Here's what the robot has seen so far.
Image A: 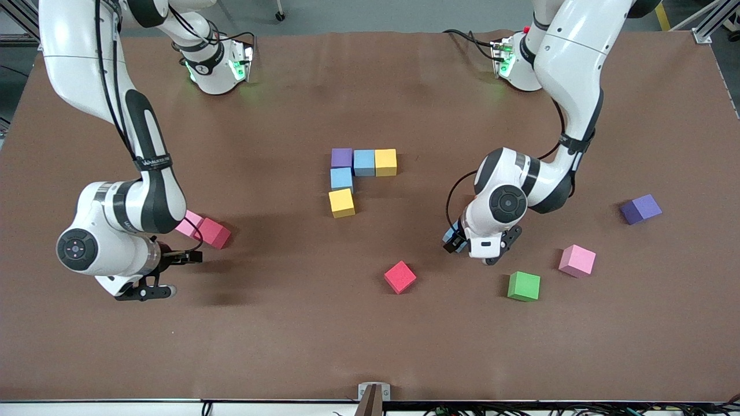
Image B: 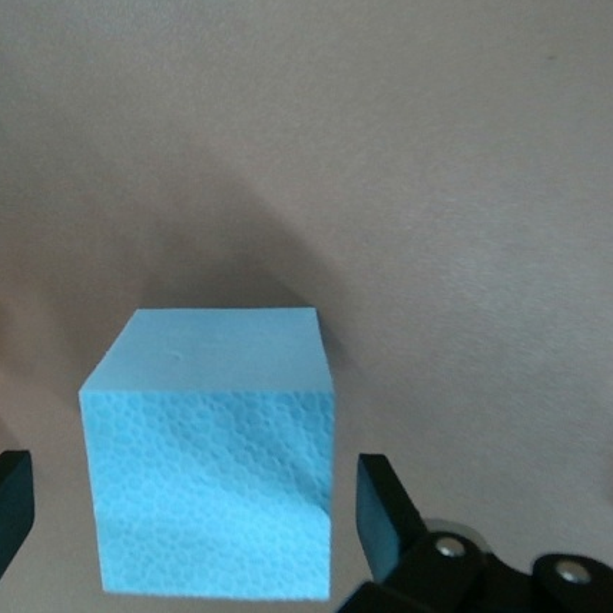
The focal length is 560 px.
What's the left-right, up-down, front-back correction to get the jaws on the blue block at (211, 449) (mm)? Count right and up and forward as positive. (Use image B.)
[6, 24, -31]

